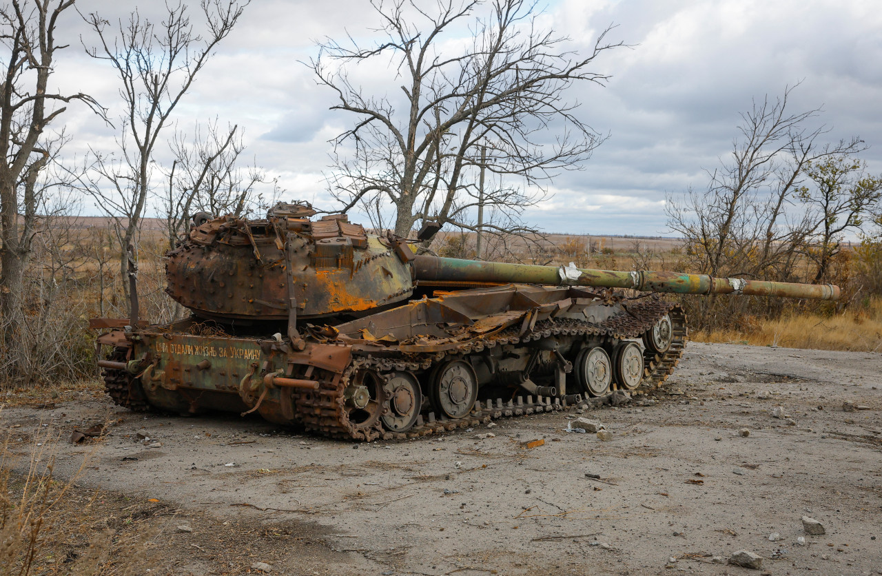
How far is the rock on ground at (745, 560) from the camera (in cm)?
441.0
